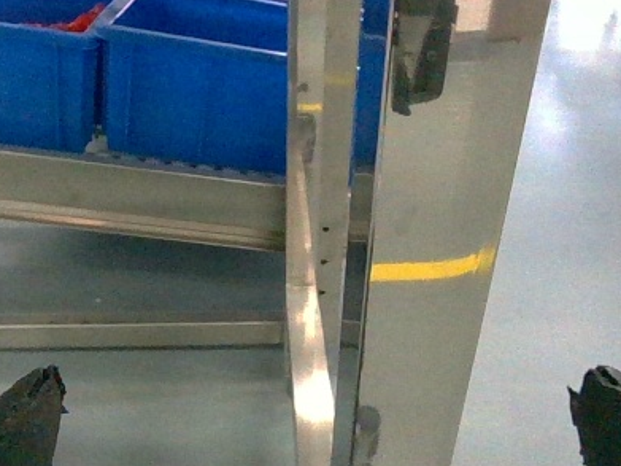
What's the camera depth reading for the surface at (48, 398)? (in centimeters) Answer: 9.4 cm
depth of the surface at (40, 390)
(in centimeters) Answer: 9.1 cm
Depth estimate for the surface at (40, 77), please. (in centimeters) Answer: 79.7 cm
